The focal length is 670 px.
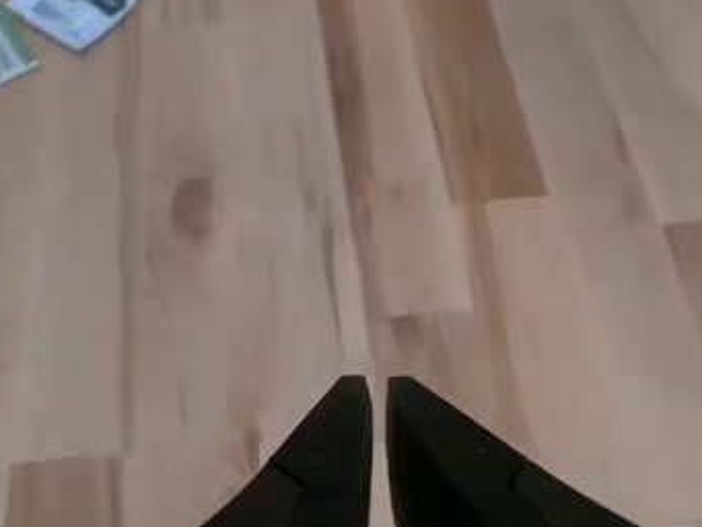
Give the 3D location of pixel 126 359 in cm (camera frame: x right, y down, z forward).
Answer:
(-8.4, 3.6, 24.5)

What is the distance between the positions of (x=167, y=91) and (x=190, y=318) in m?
0.116

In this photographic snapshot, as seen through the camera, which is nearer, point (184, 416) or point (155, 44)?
point (184, 416)

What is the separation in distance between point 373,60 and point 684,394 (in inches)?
7.83

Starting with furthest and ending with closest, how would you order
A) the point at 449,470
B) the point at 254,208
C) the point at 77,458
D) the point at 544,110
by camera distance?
1. the point at 544,110
2. the point at 254,208
3. the point at 77,458
4. the point at 449,470

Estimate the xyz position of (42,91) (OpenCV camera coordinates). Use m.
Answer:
(-0.143, -0.079, 0.302)

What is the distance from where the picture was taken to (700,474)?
0.783ft

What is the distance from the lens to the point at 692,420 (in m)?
0.248

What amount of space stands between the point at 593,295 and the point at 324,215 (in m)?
0.114

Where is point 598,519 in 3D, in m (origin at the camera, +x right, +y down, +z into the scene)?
(0.023, 0.024, 0.062)

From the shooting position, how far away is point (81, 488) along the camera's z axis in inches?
8.71

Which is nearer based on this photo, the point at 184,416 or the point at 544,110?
the point at 184,416

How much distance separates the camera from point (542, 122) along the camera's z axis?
0.312 metres

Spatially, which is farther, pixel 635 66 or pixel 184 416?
pixel 635 66

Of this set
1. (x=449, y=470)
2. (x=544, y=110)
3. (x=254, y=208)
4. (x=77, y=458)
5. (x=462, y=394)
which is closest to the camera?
(x=449, y=470)

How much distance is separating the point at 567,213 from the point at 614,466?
10.7 cm

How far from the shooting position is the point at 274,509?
0.062m

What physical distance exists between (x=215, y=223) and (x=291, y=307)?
1.97 inches

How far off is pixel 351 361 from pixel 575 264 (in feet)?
0.335

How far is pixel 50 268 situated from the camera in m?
0.260

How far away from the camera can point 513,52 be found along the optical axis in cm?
33.2

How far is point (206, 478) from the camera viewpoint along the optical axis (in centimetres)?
22.6

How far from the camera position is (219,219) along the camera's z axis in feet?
0.908
